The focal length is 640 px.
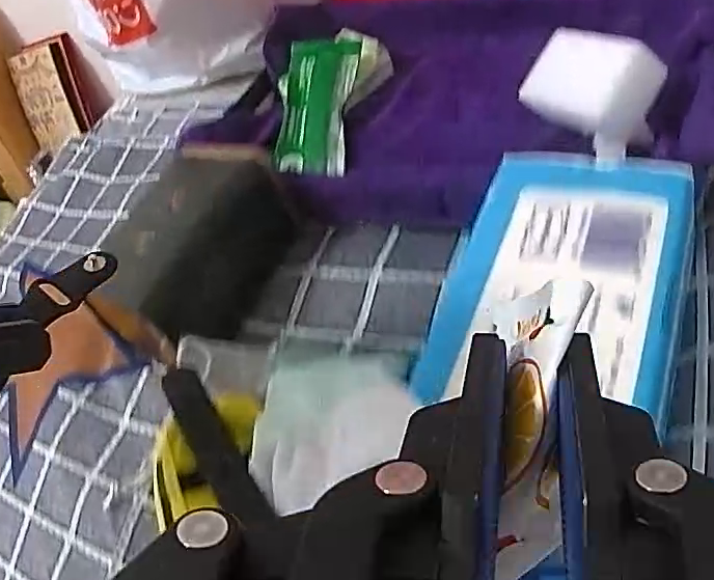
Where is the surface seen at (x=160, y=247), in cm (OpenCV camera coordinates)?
(-10.6, -1.9, 33.3)

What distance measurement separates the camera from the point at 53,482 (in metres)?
0.34

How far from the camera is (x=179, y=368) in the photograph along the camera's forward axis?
1.024 ft

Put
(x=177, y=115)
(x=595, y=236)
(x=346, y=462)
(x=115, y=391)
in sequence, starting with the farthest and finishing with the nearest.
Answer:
(x=177, y=115), (x=115, y=391), (x=595, y=236), (x=346, y=462)

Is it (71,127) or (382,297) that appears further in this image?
(71,127)

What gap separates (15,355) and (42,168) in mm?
704

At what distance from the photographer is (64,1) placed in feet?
2.66

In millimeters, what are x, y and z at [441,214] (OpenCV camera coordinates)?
(45, -40, 337)

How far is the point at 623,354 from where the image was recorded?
0.670 feet

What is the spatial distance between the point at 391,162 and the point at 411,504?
34.0 cm

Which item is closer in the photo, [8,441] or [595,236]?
[595,236]

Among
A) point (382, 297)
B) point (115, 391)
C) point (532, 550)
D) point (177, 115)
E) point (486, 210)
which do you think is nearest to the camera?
point (532, 550)

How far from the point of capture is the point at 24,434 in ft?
1.24

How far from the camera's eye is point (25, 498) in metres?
0.34

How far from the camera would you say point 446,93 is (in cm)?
42.6

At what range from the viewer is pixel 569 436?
88mm

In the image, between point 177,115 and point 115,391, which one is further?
point 177,115

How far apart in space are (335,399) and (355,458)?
2.06 inches

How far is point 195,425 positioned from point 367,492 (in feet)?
0.74

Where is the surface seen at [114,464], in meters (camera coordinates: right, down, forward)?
(-0.140, 0.099, 0.334)

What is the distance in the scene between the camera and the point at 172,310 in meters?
0.32

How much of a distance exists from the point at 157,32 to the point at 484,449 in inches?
20.34

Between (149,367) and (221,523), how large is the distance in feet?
1.04
